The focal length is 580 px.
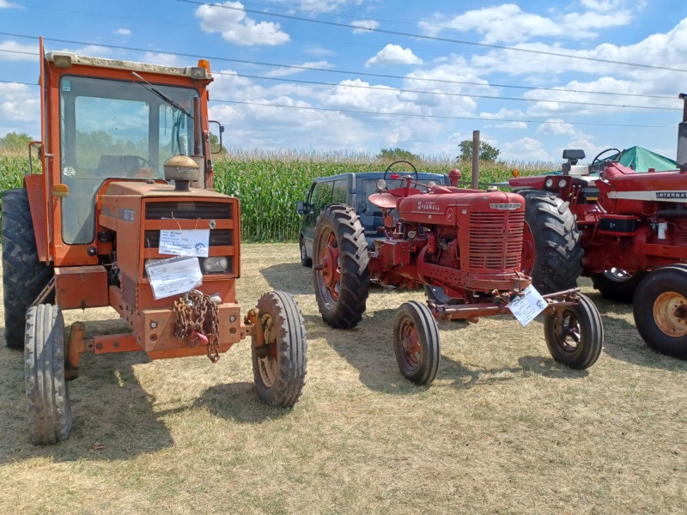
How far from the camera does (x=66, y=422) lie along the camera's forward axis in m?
3.27

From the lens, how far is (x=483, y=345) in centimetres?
530

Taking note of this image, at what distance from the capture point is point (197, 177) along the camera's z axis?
365 cm

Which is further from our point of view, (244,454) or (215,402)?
(215,402)

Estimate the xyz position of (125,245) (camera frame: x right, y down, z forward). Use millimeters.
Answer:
(-1324, -76, 3559)

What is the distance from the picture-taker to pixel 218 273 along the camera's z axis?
348 cm

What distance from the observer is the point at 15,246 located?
15.1ft

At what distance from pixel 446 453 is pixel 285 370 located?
1.06 meters

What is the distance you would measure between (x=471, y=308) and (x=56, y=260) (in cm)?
308

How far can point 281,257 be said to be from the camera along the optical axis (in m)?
11.4

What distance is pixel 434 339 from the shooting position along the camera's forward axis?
413cm

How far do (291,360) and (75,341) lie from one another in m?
1.27

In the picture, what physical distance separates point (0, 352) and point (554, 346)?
463 centimetres

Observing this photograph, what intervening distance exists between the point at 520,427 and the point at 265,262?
7.63 meters

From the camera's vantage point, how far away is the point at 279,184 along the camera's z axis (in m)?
14.5

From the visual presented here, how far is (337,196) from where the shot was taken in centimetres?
881

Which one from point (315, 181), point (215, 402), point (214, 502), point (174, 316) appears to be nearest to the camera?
point (214, 502)

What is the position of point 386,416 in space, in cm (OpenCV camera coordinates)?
(28, 102, 373)

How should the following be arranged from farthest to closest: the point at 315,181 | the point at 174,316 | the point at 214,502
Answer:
the point at 315,181 → the point at 174,316 → the point at 214,502

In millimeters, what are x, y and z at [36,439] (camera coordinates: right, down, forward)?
(-1687, 998, 3215)

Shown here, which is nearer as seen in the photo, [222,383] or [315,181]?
[222,383]

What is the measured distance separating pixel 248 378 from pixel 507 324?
290 centimetres

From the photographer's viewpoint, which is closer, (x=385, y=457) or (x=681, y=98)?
(x=385, y=457)
